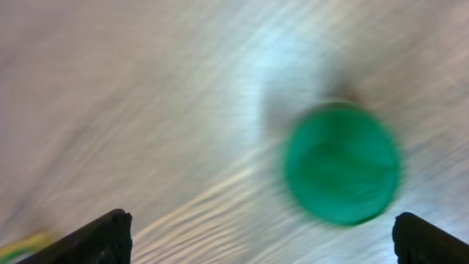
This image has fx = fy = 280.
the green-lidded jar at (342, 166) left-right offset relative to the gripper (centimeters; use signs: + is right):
4.0
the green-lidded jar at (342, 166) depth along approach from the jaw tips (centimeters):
5.6
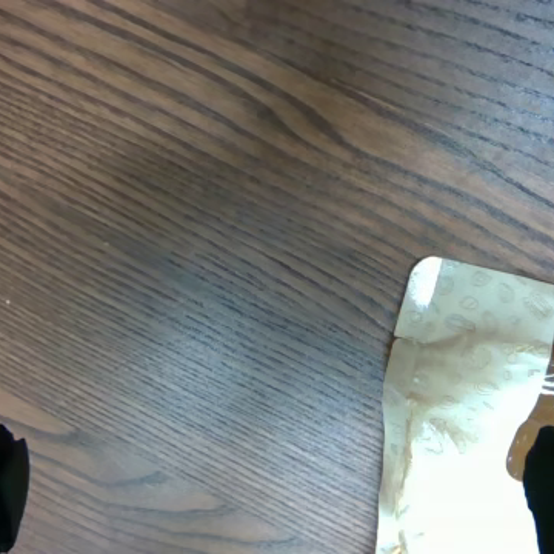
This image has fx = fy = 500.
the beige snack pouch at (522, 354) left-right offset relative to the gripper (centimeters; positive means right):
8.4
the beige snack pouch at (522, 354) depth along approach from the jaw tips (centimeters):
6.1
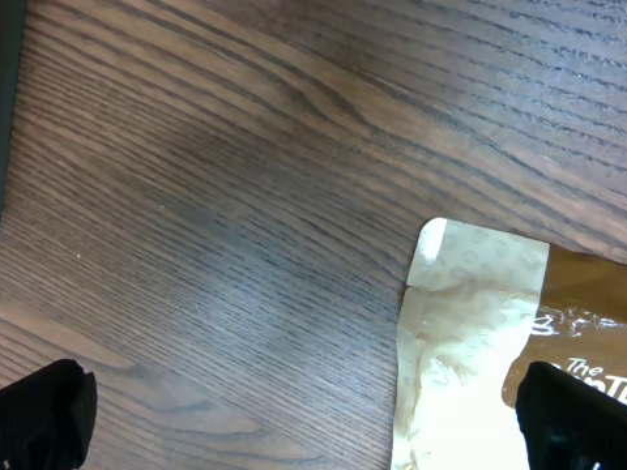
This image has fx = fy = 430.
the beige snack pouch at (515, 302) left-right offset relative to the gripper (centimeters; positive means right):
8.4
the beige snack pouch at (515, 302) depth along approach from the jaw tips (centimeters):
6.0
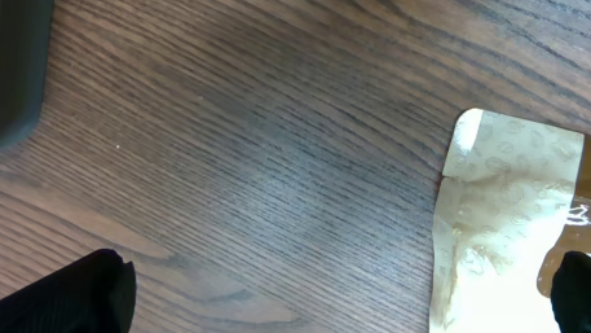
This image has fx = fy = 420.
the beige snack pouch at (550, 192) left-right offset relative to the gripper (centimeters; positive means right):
8.4
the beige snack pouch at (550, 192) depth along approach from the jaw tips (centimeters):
6.0
